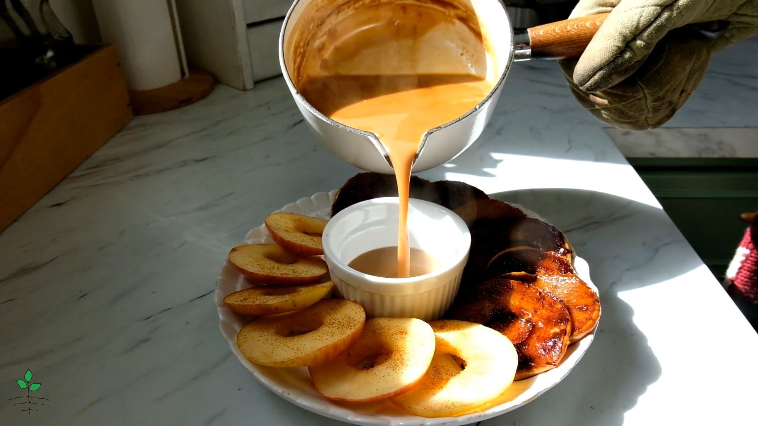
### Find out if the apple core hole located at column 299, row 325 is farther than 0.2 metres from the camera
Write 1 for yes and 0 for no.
1

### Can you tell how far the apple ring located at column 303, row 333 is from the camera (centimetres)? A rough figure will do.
47 centimetres

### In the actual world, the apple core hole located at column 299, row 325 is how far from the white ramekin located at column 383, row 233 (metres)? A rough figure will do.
0.11 metres

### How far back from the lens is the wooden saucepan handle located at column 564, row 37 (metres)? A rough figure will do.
0.50 metres

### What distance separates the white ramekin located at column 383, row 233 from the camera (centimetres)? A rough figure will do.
56 centimetres

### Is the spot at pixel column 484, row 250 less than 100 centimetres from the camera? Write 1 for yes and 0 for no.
1

